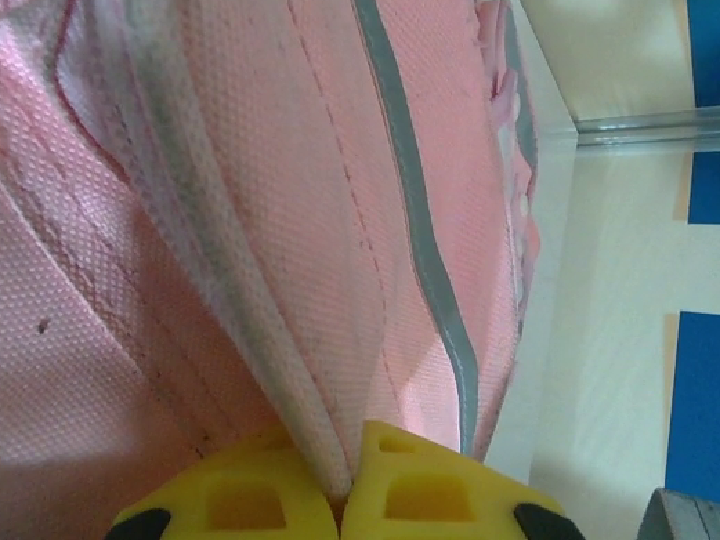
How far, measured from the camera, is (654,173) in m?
0.72

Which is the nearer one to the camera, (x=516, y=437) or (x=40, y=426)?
(x=40, y=426)

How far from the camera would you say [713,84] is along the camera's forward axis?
62.5cm

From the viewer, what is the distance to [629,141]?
0.73 meters

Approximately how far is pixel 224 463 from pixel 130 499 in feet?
0.06

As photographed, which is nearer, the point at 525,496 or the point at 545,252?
the point at 525,496

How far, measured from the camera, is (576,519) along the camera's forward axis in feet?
2.15

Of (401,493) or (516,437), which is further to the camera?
(516,437)

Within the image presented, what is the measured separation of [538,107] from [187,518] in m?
0.59

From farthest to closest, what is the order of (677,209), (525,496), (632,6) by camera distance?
(677,209)
(632,6)
(525,496)

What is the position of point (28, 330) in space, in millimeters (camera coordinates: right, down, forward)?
(-43, 8, 68)

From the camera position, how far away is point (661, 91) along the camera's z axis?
65.5cm

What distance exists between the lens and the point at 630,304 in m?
0.69

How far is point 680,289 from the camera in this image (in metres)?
0.67

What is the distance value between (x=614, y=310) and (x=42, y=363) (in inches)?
28.42

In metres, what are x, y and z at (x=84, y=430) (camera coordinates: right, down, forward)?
(-0.038, 0.022, 0.075)

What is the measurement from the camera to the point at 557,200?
66.4cm

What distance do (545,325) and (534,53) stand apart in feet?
1.00

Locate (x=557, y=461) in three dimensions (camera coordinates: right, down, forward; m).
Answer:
(0.240, 0.233, 0.680)

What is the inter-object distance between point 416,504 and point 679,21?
2.073 feet

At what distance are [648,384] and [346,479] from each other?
684mm

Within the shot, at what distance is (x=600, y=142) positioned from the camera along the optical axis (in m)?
0.74

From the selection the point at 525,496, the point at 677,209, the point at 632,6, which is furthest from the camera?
the point at 677,209
